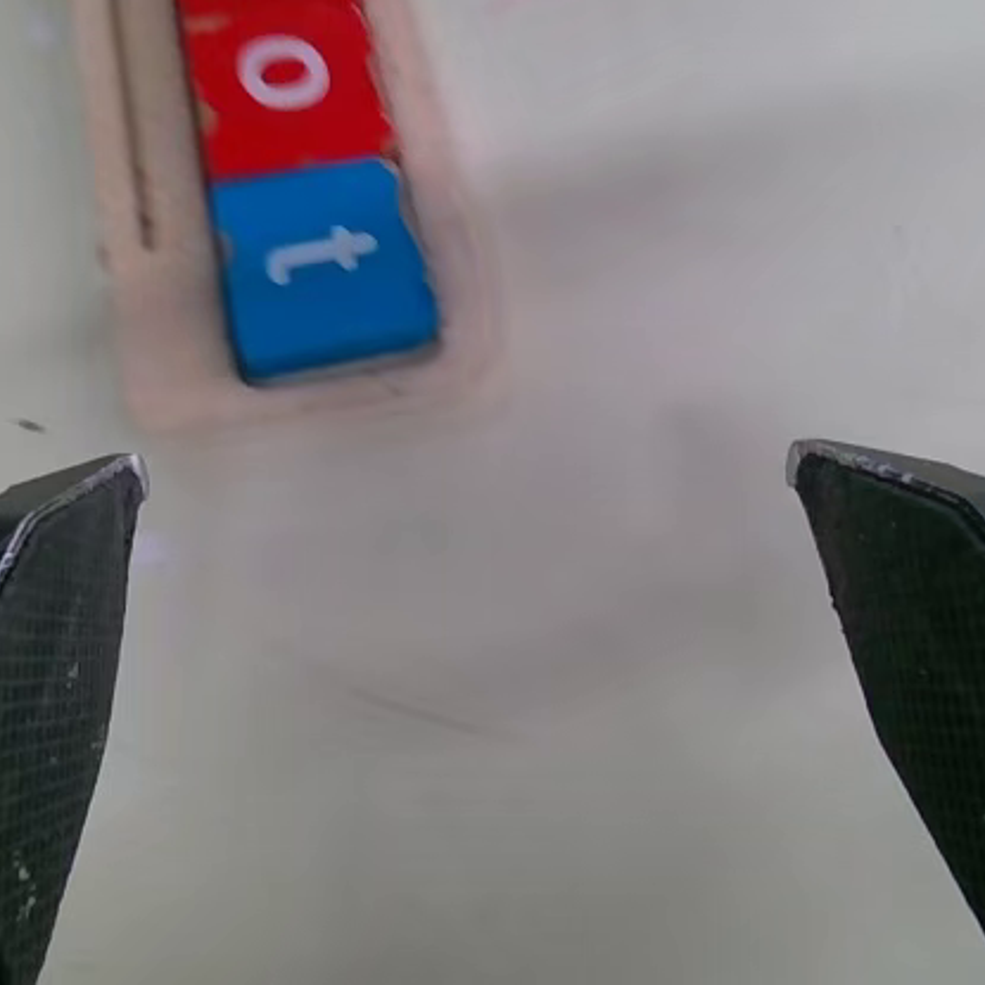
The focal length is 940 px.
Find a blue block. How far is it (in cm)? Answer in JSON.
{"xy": [328, 286], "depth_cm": 14.6}
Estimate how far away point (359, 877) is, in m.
0.110
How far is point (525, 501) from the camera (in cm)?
13.8
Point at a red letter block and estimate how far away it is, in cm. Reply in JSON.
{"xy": [286, 89], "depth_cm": 15.6}
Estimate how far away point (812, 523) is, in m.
0.099
